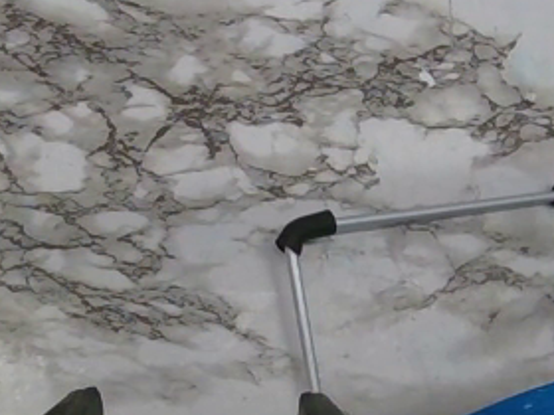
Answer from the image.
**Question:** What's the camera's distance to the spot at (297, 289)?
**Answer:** 321 millimetres.

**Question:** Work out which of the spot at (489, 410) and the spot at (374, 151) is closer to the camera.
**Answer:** The spot at (489, 410).

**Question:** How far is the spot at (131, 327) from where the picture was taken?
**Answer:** 296 millimetres.

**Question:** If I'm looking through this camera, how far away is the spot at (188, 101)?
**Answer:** 328 millimetres.

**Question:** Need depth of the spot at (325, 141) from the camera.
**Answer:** 343 millimetres.

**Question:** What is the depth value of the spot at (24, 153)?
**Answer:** 301 millimetres.

